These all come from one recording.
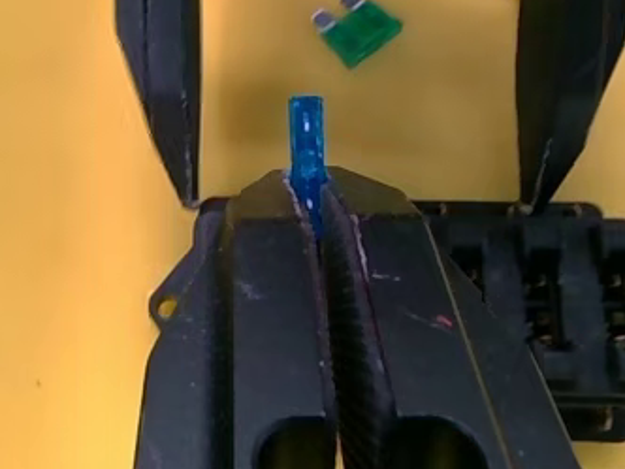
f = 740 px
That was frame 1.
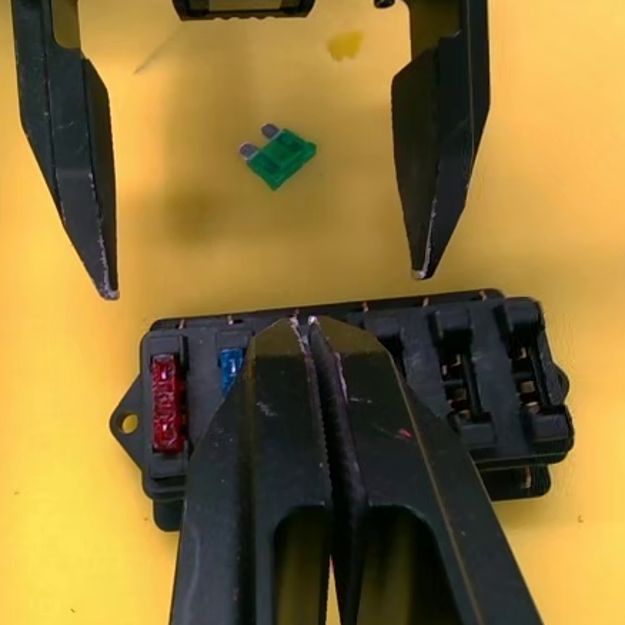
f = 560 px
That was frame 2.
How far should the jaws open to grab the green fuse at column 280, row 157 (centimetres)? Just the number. 1.8
